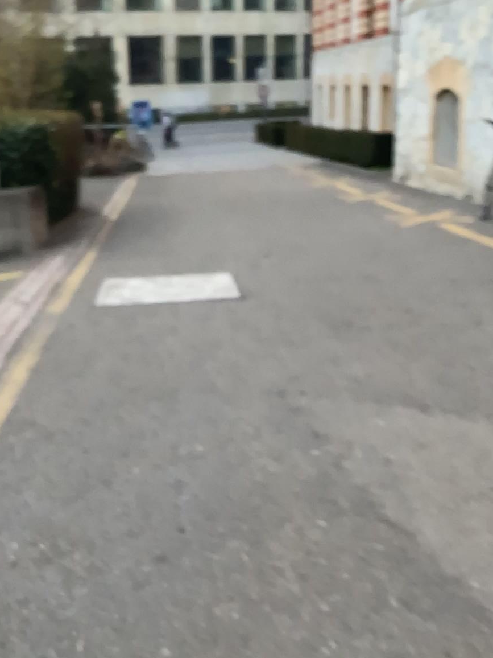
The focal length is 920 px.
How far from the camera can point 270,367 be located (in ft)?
16.3

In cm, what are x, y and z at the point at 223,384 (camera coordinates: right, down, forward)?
(-12, 28, 471)

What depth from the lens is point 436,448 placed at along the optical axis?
375cm

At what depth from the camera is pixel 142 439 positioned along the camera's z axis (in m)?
3.98

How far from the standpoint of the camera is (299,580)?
9.06 feet

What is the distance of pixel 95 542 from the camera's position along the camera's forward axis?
3.04 m

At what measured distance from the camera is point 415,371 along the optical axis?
477 cm

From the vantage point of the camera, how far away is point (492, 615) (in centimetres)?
257

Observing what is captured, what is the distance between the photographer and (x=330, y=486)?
3.42m

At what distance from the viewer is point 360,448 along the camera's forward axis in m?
3.79
